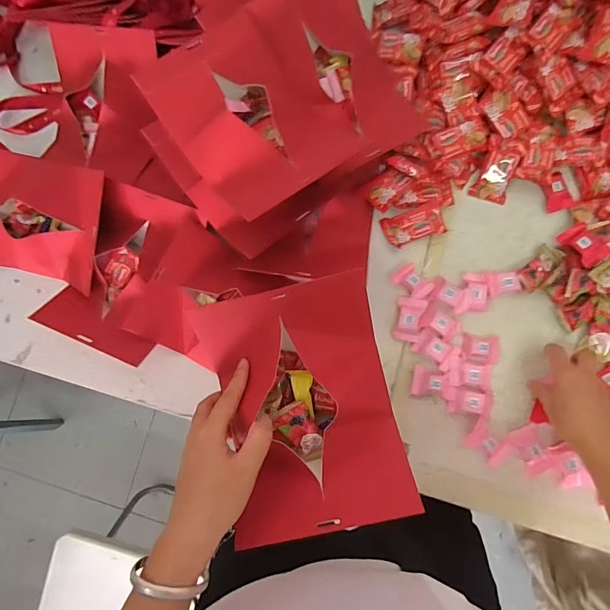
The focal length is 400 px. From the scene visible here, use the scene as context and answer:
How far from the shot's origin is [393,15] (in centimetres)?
56.2

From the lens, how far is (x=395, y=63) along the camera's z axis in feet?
1.797

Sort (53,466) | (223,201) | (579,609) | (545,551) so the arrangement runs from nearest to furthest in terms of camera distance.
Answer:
(223,201) → (579,609) → (545,551) → (53,466)

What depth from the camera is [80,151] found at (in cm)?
55.9

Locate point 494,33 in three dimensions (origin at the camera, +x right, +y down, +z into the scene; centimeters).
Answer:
(23.4, -33.5, 49.5)

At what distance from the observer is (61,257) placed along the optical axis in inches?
20.85

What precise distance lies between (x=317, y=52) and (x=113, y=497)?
1.319m

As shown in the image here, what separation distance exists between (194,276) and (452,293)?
0.330 metres

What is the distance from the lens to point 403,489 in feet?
1.110

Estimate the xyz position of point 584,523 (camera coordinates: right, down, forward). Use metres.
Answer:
(0.329, 0.257, 0.471)

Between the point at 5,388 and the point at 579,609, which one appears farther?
the point at 5,388

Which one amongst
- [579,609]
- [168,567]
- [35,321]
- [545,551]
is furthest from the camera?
[545,551]

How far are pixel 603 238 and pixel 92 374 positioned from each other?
68.0 centimetres

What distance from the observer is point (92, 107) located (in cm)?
55.0

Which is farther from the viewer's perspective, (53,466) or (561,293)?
(53,466)

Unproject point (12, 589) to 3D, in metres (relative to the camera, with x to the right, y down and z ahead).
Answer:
(-0.859, 0.837, 1.177)

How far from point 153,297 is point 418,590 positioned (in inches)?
15.98

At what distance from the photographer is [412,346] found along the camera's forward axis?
0.510 m

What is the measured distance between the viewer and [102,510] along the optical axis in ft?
4.085

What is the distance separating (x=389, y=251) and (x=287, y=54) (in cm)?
27.2

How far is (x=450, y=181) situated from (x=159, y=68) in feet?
1.261

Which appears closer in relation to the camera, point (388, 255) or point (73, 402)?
point (388, 255)

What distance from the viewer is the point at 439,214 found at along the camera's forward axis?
0.520m
